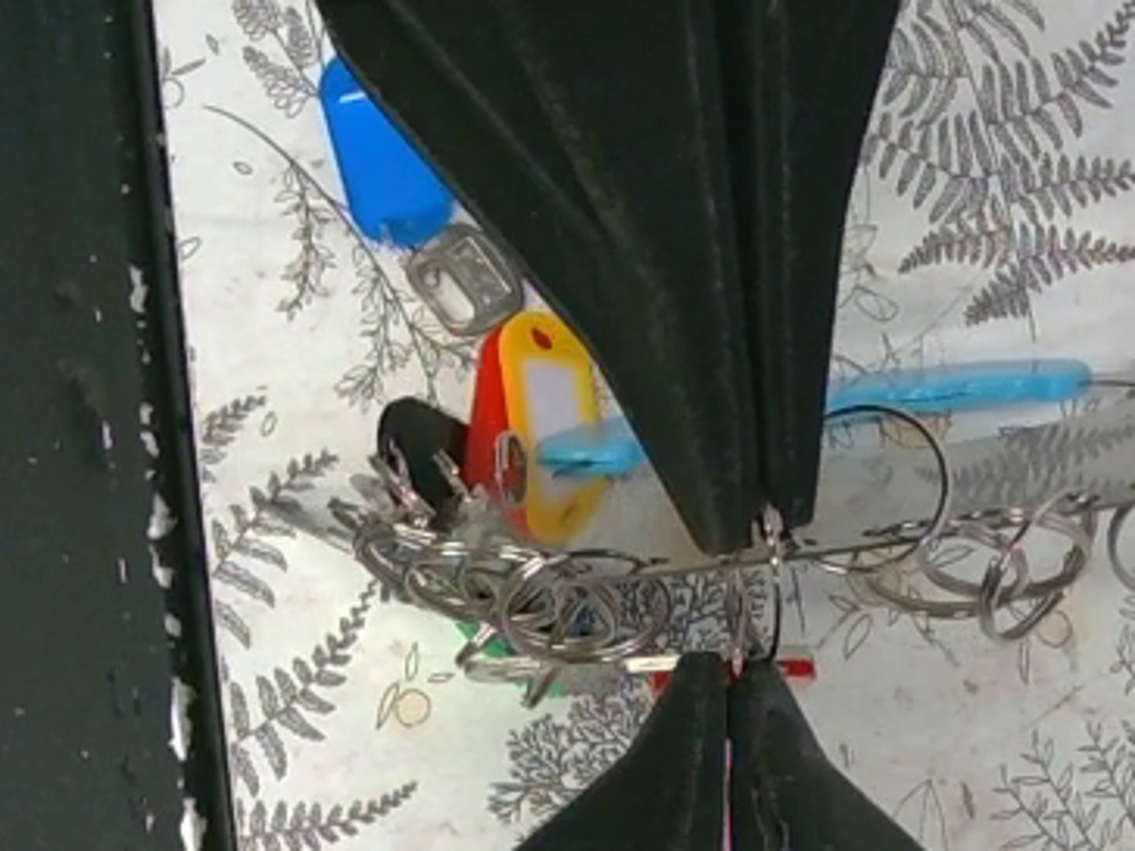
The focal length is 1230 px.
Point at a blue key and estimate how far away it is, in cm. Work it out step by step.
Pixel: (397, 197)
Edge pixels: (325, 114), (429, 237)
Span in the image = √((429 − 325)² + (237 − 114)²) = 161 px
Actual span ≈ 3.6 cm
Depth = focal length × actual span ÷ span in the image = 1230 × 3.6 ÷ 161 = 27.5 cm
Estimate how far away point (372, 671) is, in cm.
25.3
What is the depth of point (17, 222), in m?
0.257
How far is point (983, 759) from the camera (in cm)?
26.4
